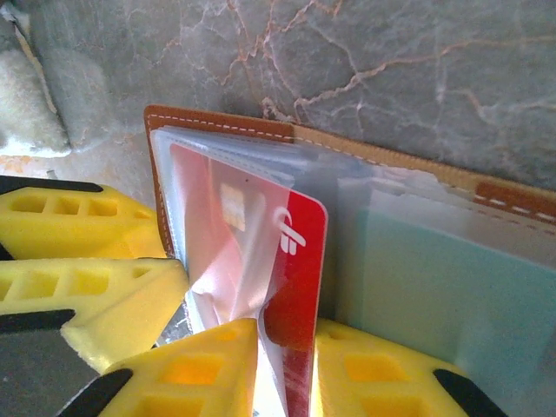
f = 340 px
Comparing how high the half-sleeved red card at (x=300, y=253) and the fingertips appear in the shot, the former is higher.
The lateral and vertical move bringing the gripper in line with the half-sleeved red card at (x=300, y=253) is 0.1 inches right and 1.3 inches up.
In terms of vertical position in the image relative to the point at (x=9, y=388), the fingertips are further up.
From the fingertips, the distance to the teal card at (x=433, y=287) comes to 1.8 inches.
